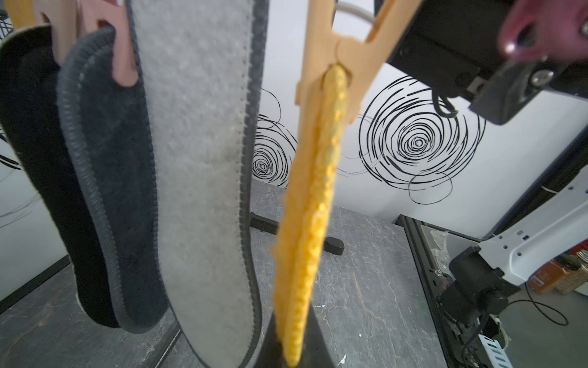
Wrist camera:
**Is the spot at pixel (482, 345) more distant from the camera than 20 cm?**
Yes

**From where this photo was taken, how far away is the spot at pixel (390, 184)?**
Approximately 66.8 cm

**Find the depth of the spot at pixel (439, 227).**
Approximately 69.1 cm

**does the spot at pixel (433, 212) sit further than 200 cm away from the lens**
No

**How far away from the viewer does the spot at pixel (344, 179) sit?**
Approximately 69.7 cm

